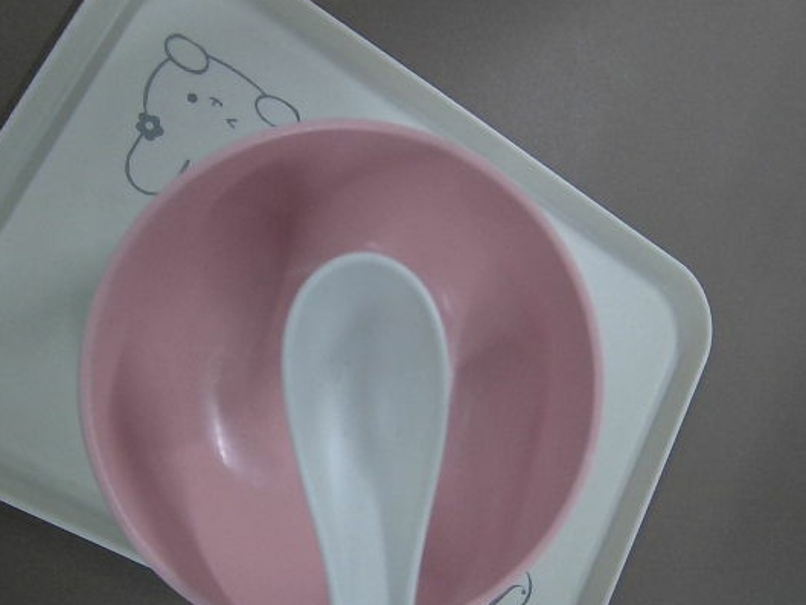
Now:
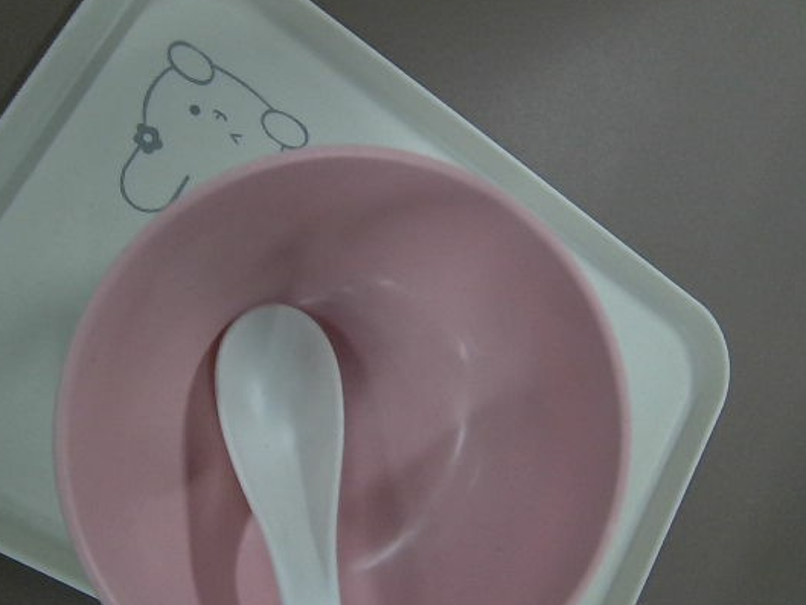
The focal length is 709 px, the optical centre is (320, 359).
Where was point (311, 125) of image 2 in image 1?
[302, 108]
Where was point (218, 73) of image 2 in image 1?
[213, 63]
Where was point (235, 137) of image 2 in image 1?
[231, 122]
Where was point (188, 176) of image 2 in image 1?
[188, 159]
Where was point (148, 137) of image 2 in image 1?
[150, 125]
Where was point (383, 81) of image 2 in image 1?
[368, 63]
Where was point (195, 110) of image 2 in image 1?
[193, 98]
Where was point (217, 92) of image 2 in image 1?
[212, 80]
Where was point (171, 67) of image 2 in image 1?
[168, 59]
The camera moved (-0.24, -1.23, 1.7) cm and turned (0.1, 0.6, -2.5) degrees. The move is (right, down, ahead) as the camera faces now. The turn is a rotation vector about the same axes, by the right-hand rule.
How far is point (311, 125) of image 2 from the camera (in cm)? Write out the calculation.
In image 1: (302, 108)
Lens distortion: small
Without the rotation = (302, 108) rotated by (-0.1, -0.6, 2.5) degrees = (306, 109)
Parallax in y = 109 − 125 = -16 px
Pixels from centre = 109 − 359 = -250 px
Depth = (focal length × move down − pixels from centre × move ahead) ÷ parallax = (709 × (-1.23) − (-250) × 1.7) ÷ (-16) = (-872.07 − (-425)) ÷ (-16) = -447.07 ÷ (-16) = 27.9 cm
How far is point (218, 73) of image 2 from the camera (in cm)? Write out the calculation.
In image 1: (213, 63)
Lens distortion: small
Without the rotation = (213, 63) rotated by (-0.1, -0.6, 2.5) degrees = (218, 59)
Parallax in y = 59 − 73 = -14 px
Pixels from centre = 59 − 359 = -300 px
Depth = (focal length × move down − pixels from centre × move ahead) ÷ parallax = (709 × (-1.23) − (-300) × 1.7) ÷ (-14) = (-872.07 − (-510)) ÷ (-14) = -362.07 ÷ (-14) = 25.9 cm
